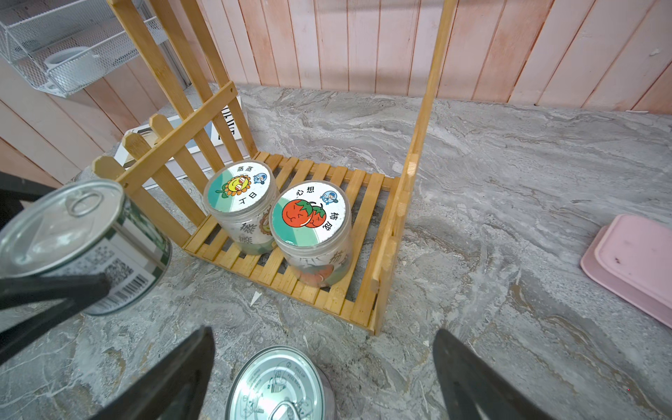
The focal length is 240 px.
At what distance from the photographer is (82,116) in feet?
1.901

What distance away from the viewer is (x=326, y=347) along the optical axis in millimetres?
262

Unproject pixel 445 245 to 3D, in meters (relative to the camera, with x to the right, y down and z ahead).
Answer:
(0.163, 0.048, 0.311)

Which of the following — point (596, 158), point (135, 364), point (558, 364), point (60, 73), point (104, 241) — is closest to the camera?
point (104, 241)

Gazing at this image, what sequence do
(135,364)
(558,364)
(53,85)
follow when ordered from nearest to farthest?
1. (558,364)
2. (135,364)
3. (53,85)

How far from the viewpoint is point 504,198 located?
338 mm

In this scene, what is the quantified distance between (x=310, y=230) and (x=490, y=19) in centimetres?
48.3

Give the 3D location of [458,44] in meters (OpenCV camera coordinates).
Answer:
(0.263, -0.292, 0.451)

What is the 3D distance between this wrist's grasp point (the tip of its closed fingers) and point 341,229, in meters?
0.130

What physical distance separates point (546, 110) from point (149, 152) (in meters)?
0.640

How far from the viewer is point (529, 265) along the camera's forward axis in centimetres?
28.0

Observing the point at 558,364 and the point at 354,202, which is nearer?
the point at 558,364

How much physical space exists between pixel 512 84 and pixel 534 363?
18.03 inches

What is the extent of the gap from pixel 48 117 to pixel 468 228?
2.859 feet

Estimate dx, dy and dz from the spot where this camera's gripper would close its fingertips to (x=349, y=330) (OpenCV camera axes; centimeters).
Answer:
(3.1, 8.1, 17.3)

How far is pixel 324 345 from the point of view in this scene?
263 mm

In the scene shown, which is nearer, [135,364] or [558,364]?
[558,364]

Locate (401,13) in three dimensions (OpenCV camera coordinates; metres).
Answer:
(0.157, -0.353, 0.460)

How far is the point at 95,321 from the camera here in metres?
0.322

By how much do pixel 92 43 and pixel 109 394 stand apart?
0.705 metres

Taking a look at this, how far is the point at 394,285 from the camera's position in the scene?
291 mm

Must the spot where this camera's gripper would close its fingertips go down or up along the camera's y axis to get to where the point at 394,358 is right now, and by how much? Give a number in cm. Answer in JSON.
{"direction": "down", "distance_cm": 9.8}

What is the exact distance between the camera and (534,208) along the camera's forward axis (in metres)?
0.322

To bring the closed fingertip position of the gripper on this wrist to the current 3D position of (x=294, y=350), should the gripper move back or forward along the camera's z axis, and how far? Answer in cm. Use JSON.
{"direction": "forward", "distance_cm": 9.6}

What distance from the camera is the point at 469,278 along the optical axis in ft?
0.925

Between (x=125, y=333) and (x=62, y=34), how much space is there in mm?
617

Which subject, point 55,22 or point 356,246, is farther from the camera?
point 55,22
